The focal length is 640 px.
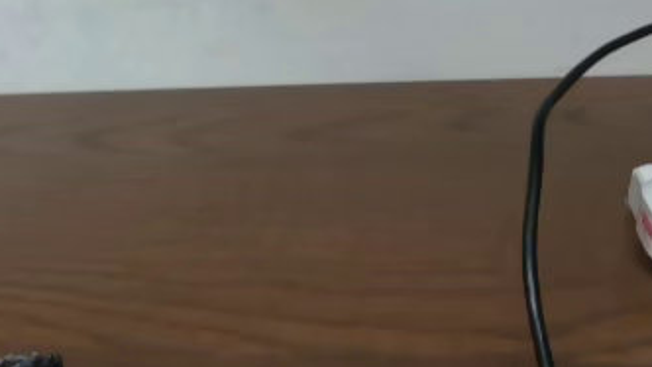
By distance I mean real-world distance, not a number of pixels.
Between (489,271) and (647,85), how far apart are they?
29.4cm

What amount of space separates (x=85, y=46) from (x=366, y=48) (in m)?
0.282

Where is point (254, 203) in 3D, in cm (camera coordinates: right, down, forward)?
(-5.1, 1.4, 46.1)

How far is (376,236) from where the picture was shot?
0.410 metres

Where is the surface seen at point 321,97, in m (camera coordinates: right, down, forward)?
(-0.004, -0.082, 0.607)

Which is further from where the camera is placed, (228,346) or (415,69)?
(415,69)

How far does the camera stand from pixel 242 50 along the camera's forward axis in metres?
0.625

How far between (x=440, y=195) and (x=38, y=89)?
0.465 metres

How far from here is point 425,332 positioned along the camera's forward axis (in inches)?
13.06

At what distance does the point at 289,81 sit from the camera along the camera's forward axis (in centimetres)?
63.4

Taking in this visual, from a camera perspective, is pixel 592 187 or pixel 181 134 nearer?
pixel 592 187

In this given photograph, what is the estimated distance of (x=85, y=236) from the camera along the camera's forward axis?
1.489 feet

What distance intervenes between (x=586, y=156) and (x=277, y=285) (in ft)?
0.809

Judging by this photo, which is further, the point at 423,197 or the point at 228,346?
the point at 423,197

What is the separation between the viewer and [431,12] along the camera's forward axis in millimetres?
578

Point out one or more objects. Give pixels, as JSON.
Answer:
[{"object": "cable", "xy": [531, 279]}]

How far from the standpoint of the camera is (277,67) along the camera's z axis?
2.060 feet

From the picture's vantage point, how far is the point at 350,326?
0.343 m
